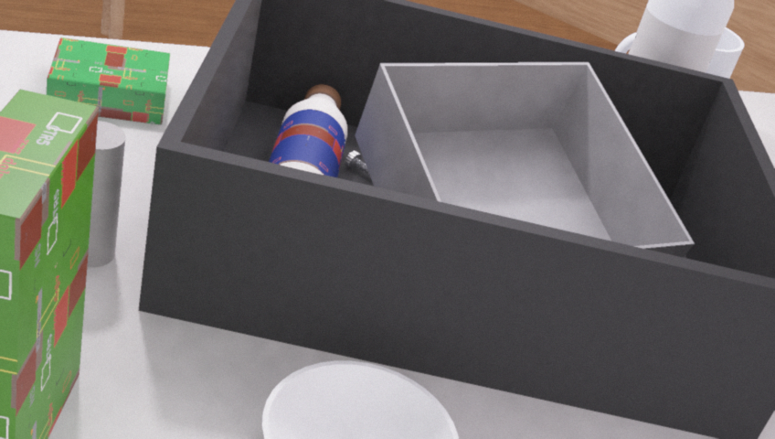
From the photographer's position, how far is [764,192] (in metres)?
0.70

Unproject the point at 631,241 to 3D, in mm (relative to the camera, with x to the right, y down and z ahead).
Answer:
(178, 16, 754)

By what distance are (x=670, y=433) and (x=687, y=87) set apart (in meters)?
0.31

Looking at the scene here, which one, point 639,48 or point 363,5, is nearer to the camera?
point 363,5

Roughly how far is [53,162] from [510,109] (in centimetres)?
44.1

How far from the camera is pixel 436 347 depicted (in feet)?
2.08

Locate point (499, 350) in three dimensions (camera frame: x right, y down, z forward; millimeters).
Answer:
(69, 81, 633)

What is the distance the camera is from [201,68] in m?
0.66

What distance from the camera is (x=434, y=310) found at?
0.62m

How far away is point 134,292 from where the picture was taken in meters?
0.65

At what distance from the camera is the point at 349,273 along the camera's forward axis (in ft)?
2.00

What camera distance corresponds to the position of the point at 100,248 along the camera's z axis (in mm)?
656

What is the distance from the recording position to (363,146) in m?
0.76

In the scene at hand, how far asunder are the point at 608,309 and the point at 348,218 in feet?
0.54

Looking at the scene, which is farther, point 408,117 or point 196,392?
point 408,117

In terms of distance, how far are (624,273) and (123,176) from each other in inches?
14.59

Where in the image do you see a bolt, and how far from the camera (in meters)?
(355, 162), 0.818 meters
